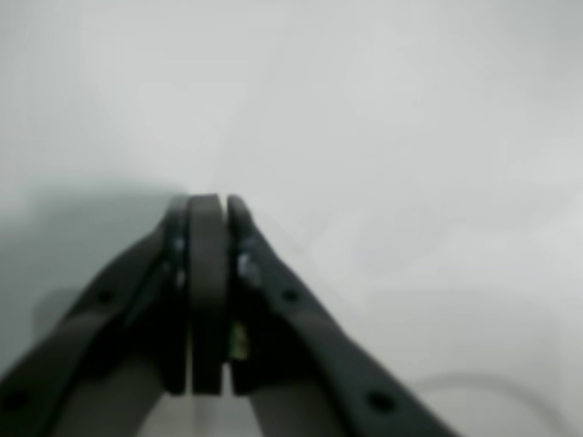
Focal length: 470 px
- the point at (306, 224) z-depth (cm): 13.3
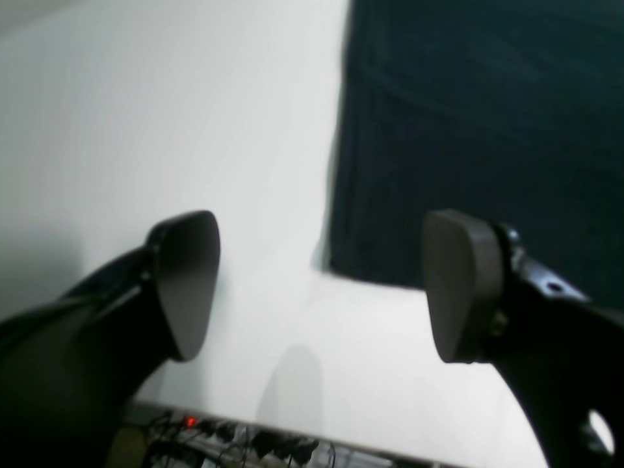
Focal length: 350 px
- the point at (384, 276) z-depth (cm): 21.3
